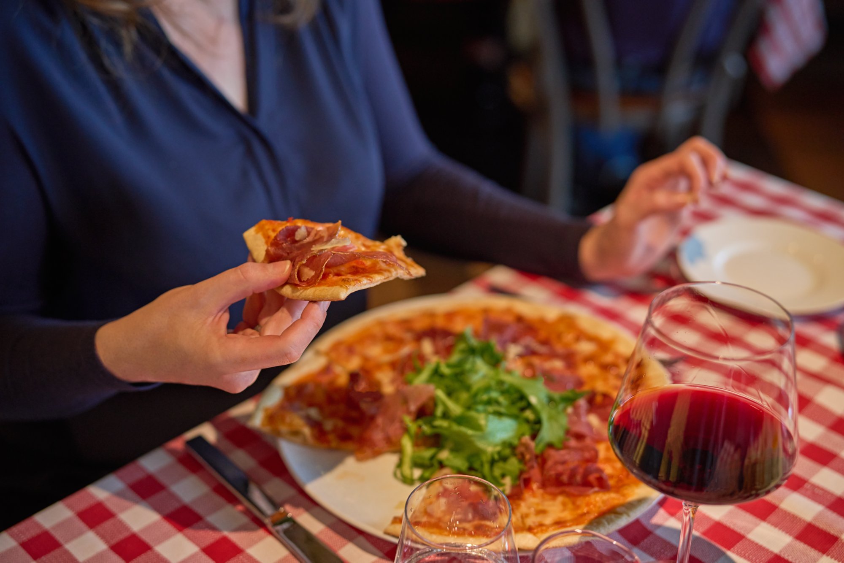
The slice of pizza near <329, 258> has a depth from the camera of 707 millimetres.
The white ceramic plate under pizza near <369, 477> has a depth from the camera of 764 millimetres.
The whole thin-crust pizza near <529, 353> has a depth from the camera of 875 millimetres.
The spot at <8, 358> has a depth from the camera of 771 millimetres.
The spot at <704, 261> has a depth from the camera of 986 millimetres.
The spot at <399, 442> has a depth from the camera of 783 millimetres.
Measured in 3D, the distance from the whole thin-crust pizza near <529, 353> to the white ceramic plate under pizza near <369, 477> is 181 millimetres.
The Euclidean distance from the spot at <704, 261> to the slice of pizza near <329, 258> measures 417 millimetres.
